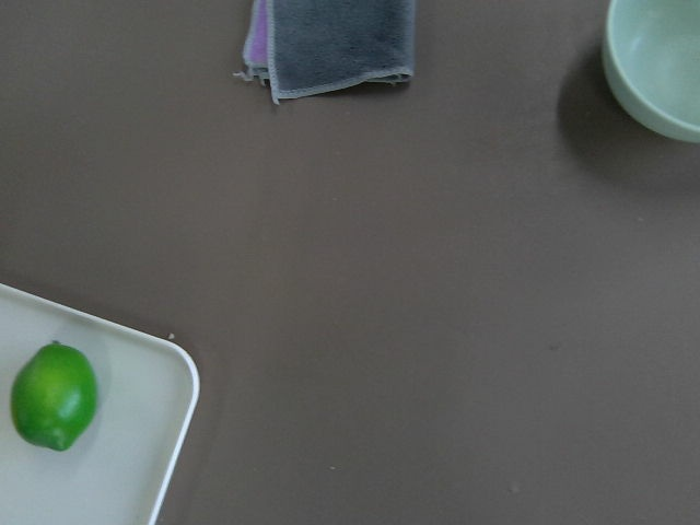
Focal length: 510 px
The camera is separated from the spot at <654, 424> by 31.5 cm.
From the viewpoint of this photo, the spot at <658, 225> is 33.1 cm away.
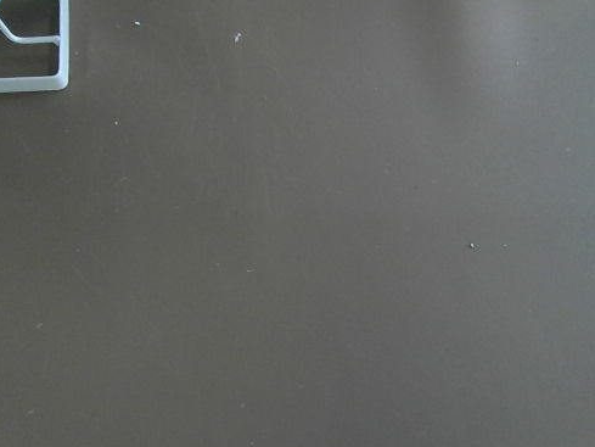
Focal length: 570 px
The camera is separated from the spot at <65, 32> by 34.5 cm.
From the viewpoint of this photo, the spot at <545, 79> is 38.0 cm away.
